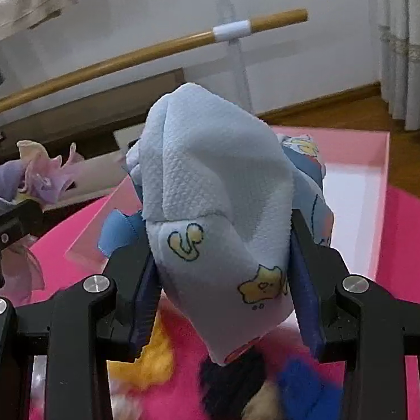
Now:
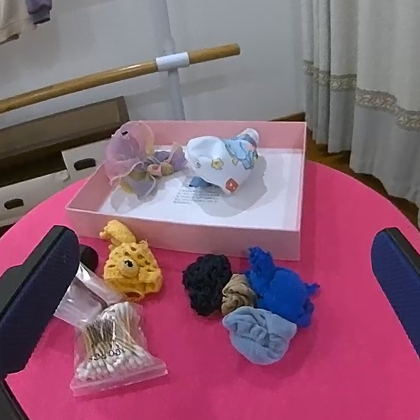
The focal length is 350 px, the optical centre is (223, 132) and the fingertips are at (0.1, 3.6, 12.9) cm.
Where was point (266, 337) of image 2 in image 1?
out of view
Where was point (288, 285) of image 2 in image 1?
out of view
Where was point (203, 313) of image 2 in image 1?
out of view
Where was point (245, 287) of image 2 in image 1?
[274, 410]
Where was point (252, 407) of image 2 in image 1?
out of view
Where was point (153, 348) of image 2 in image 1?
out of view
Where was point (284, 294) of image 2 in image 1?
out of view
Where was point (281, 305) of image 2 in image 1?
out of view
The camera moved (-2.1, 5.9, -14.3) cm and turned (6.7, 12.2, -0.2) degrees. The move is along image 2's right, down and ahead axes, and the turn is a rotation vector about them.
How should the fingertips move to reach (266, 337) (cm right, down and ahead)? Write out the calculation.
Same point in image 1: out of view, so can't triangulate
Estimated depth ≈ 24.5 cm
Right of the camera ≈ 3.5 cm
Down from the camera ≈ 16.5 cm
Offset = (right, down, depth) - fingertips = (3.5, 16.5, 24.5) - (0.1, 3.6, 12.9) = (3.4, 12.9, 11.6) cm
Between the fingers? no
